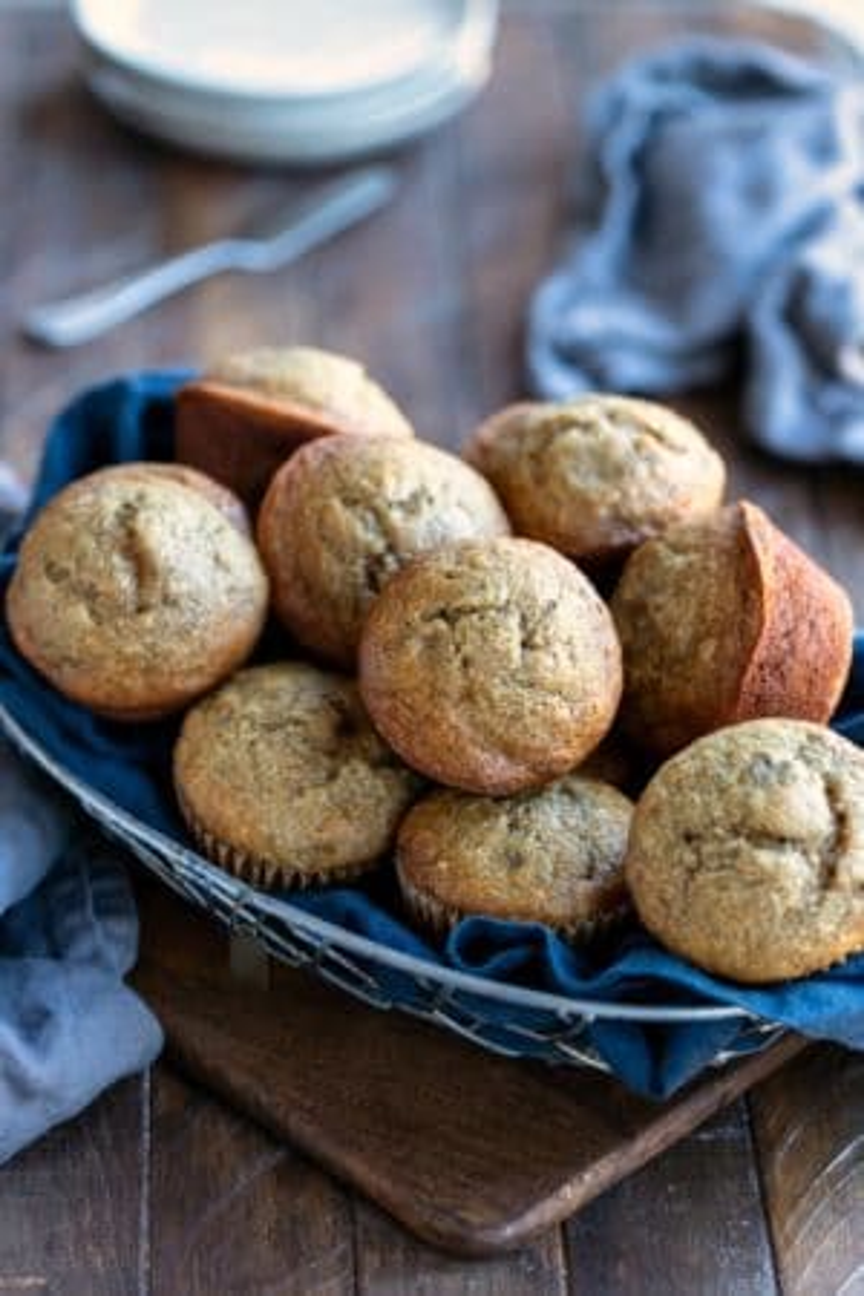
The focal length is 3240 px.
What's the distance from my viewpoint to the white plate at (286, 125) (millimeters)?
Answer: Somewhere near 1343 millimeters.
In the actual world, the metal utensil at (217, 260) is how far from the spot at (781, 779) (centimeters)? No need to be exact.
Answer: About 51 centimeters, straight-line.
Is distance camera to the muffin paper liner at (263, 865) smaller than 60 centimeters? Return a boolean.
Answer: false
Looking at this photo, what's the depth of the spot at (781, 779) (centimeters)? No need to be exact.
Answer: About 87 centimeters.
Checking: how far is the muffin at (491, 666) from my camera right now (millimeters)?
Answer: Somewhere near 897 millimeters.
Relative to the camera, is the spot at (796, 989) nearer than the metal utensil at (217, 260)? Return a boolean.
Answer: true
